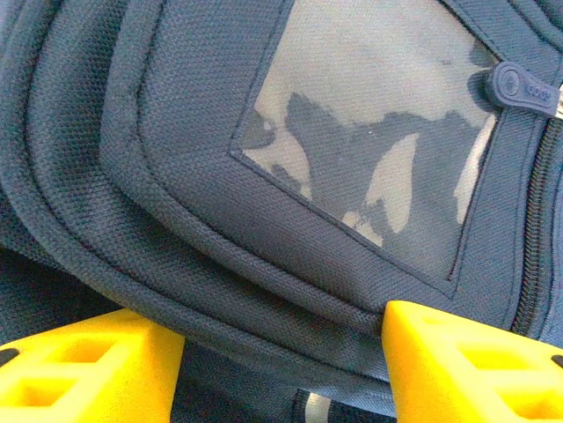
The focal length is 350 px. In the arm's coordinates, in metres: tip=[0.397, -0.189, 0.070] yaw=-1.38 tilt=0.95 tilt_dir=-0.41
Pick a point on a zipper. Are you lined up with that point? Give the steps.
Zipper: at (511, 87)
Spot straight below the gripper: (283, 317)
Error right in the picture ≈ 0.077 m
Error up in the picture ≈ 0.082 m
Picture right, in the arm's axes = (cos(yaw), sin(yaw)) = (cos(-1.38), sin(-1.38)) = (0.190, -0.982)
Picture up, in the arm's axes = (-sin(yaw), cos(yaw)) = (0.982, 0.190)
Move = error right * picture right + error up * picture up = 0.077 * (0.190, -0.982) + 0.082 * (0.982, 0.190) = (0.095, -0.060) m
Goal = tip + move = (0.397, -0.189) + (0.095, -0.060) = (0.492, -0.249) m
Distance to move = sqrt(0.095^2 + (-0.060)^2) = 0.112 m
Lined up (within 0.02 m)? 0.112 >= 0.02, so no
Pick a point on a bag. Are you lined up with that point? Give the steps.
Bag: at (255, 171)
Spot straight below the gripper: (283, 317)
Error right in the picture ≈ -0.020 m
Error up in the picture ≈ 0.034 m
Picture right, in the arm's axes = (cos(yaw), sin(yaw)) = (cos(-1.38), sin(-1.38)) = (0.190, -0.982)
Picture up, in the arm's axes = (-sin(yaw), cos(yaw)) = (0.982, 0.190)
Move = error right * picture right + error up * picture up = -0.020 * (0.190, -0.982) + 0.034 * (0.982, 0.190) = (0.030, 0.026) m
Goal = tip + move = (0.397, -0.189) + (0.030, 0.026) = (0.427, -0.163) m
Distance to move = sqrt(0.030^2 + 0.026^2) = 0.040 m
Lined up (within 0.02 m)? 0.040 >= 0.02, so no
